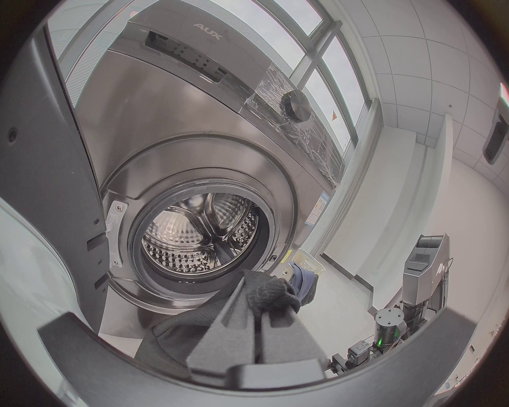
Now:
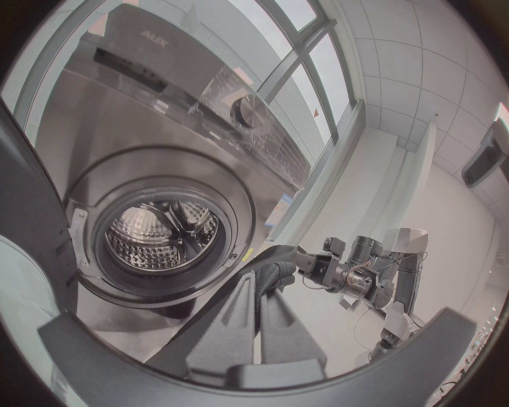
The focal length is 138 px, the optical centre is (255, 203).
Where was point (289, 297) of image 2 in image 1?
[317, 305]
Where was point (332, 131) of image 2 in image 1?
[351, 133]
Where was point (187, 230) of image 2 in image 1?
[218, 235]
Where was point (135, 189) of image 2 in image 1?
[184, 180]
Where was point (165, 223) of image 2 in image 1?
[198, 228]
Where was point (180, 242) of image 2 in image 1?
[211, 247]
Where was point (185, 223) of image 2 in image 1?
[217, 227]
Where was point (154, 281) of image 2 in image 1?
[188, 286]
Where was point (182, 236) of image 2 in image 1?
[214, 241]
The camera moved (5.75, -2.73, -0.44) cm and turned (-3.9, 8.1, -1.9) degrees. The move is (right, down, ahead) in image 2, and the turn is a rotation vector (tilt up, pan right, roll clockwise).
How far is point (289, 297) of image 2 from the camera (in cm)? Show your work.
Match in image 1: (317, 305)
Lens distortion: too large to triangulate
Depth ≈ 105.8 cm
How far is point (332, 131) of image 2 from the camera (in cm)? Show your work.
Match in image 1: (351, 133)
Lens distortion: too large to triangulate
Depth ≈ 179.7 cm
